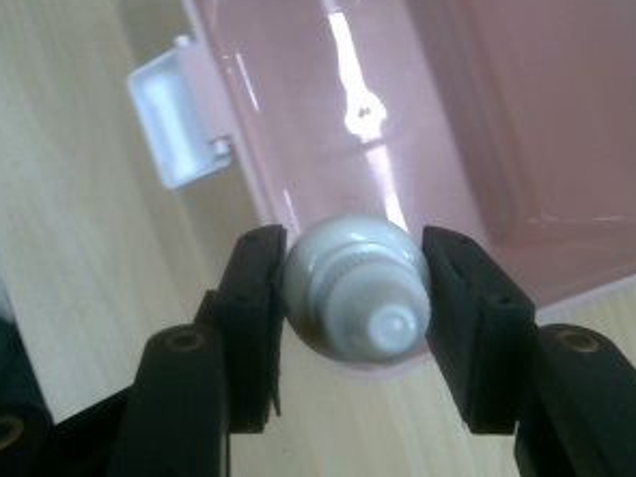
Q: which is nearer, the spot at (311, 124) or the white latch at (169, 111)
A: The nearer one is the white latch at (169, 111).
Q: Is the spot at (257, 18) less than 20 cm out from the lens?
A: No.
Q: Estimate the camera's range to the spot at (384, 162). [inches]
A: 11.3 in, roughly.
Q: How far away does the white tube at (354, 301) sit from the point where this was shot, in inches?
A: The white tube at (354, 301) sits about 3.1 in away.
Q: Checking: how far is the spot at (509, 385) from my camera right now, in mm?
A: 75 mm, roughly.
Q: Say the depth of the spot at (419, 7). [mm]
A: 283 mm.
